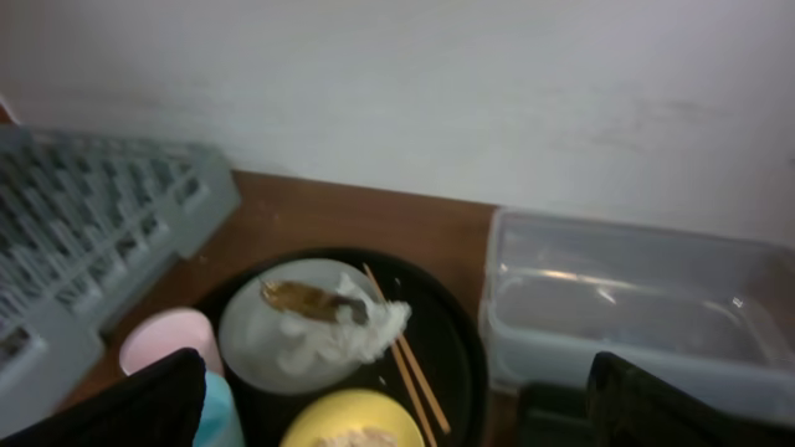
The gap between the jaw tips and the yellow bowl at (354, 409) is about thirty centimetres.
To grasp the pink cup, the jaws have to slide left.
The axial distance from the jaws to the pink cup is twenty-four centimetres.
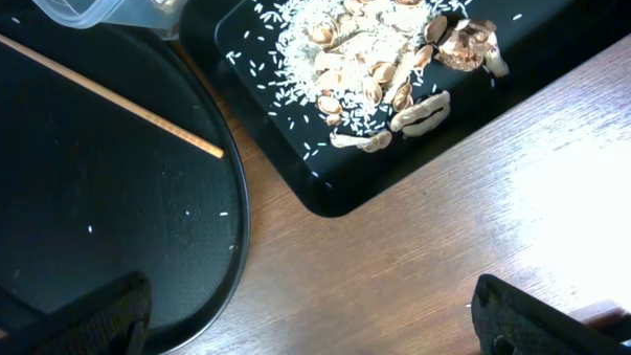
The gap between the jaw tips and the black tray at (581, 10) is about twenty-seven centimetres.
